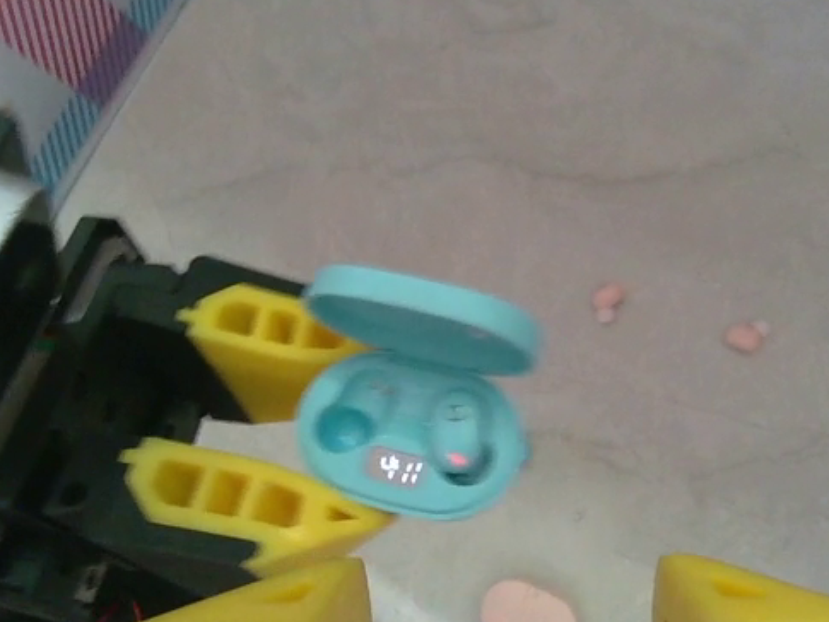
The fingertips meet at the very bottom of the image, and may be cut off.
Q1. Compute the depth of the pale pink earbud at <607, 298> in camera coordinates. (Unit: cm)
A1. 43.4 cm

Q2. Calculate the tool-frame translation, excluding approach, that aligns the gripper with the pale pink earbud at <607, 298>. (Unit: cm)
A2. 6.7 cm right and 9.6 cm down

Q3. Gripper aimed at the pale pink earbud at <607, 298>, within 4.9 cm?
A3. No

